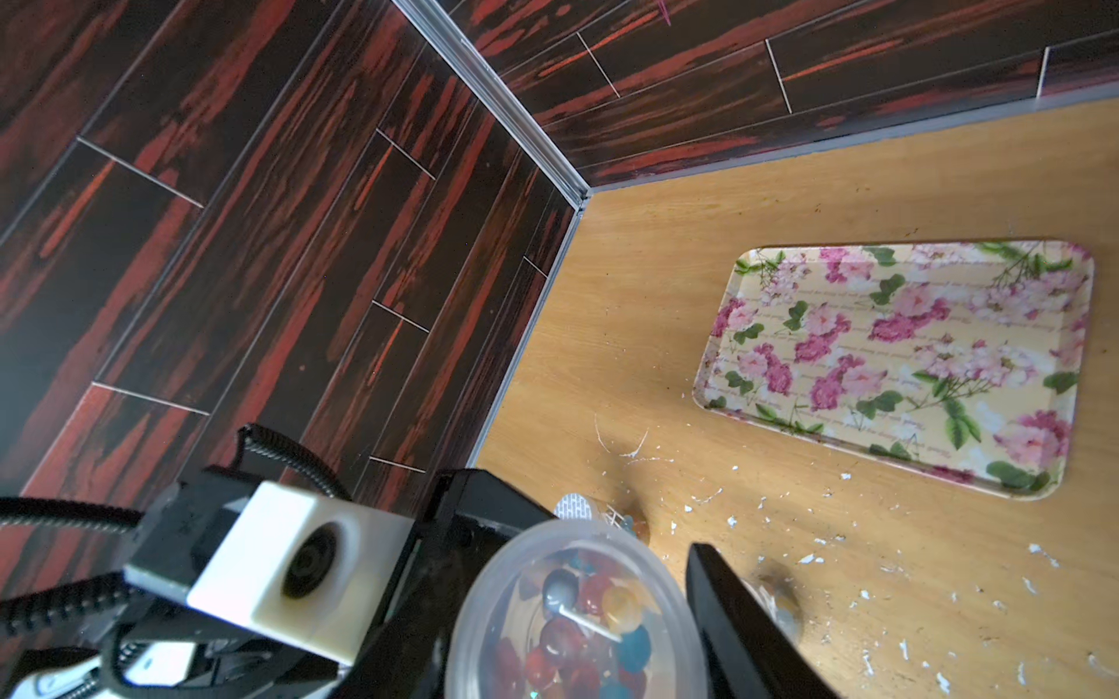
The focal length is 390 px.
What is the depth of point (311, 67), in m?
0.550
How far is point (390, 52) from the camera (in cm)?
61.4
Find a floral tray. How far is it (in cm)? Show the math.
Location: (903, 355)
Opposite edges: (875, 457), (907, 244)
Span in pixels = √((907 - 875)² + (457 - 244)²) = 215 px
Physical span ≈ 21.1 cm
Distance = focal length · physical span / span in pixels = 390 · 21.1 / 215 = 38.3 cm
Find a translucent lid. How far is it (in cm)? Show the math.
Location: (577, 624)
Opposite edges: (461, 609), (689, 609)
Span in pixels = 689 - 461 = 228 px
Physical span ≈ 4.9 cm
Distance = focal length · physical span / span in pixels = 390 · 4.9 / 228 = 8.4 cm
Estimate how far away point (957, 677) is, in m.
0.284
